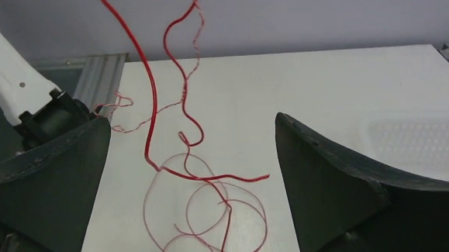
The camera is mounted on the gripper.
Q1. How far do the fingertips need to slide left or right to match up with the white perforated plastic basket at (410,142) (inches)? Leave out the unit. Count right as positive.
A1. +11.9

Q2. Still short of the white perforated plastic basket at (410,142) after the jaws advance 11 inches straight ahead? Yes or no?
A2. no

